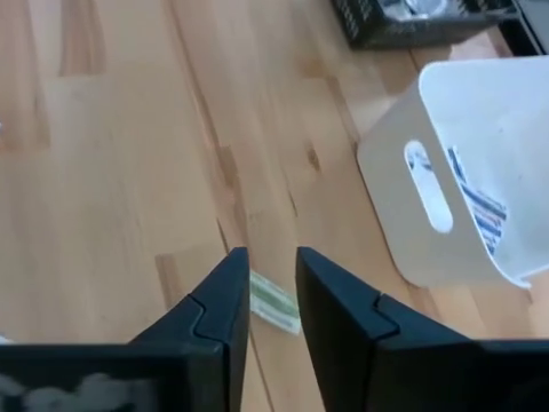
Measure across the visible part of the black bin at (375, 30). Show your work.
True span ~ 13.7 cm
Opposite edges: (341, 24), (496, 24)
Apparent span = 496 - 341 = 155 px
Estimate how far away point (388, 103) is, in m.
0.315
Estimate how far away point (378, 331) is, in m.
0.061
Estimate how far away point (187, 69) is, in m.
0.269
